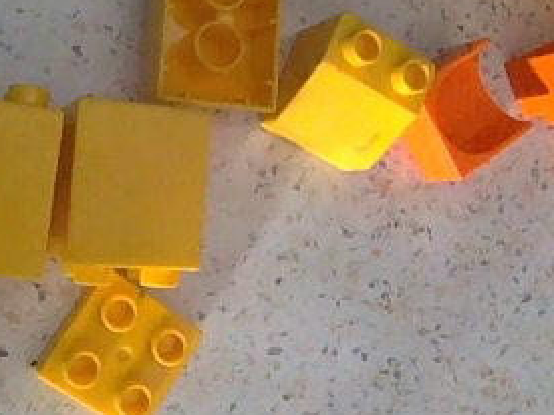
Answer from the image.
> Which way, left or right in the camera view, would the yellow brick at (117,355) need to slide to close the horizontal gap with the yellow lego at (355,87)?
right
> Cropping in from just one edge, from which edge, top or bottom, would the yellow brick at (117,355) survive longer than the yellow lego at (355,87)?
top
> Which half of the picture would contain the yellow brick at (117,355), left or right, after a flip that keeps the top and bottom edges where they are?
right
